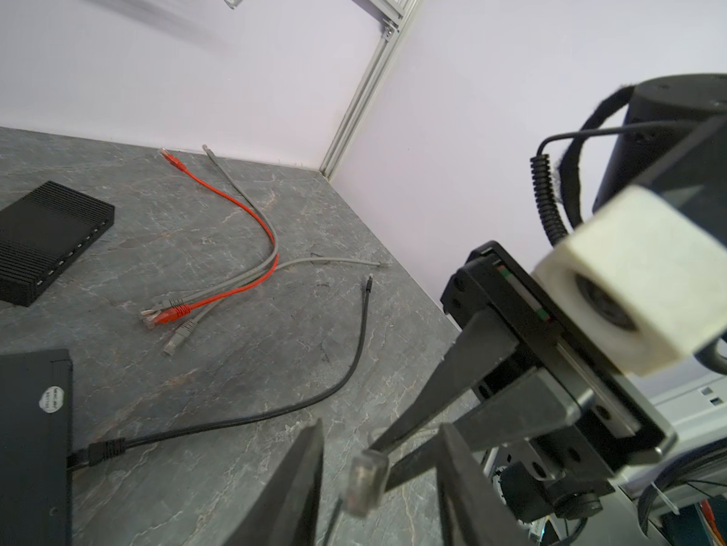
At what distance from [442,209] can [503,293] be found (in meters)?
0.636

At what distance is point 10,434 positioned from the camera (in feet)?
0.723

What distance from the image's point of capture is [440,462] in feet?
0.288

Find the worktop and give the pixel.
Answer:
(263, 355)

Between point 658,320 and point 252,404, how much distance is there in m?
0.358

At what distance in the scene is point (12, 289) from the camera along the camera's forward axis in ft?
0.927

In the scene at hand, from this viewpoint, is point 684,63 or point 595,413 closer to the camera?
point 595,413

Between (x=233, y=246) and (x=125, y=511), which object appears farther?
(x=233, y=246)

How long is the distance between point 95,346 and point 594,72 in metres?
0.827

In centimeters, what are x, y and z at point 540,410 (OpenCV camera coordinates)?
(6.7, 4.8, 11.3)

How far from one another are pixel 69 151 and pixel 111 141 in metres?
0.075

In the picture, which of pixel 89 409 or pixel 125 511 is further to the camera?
pixel 89 409

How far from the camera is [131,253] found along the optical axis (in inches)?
15.32

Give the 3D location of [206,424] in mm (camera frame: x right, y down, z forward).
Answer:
(-149, 135, 302)

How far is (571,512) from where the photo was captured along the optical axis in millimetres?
347

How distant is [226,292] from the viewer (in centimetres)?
39.9

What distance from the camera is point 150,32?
18.38 inches

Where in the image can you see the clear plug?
(363, 482)

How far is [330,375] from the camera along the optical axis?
16.52 inches
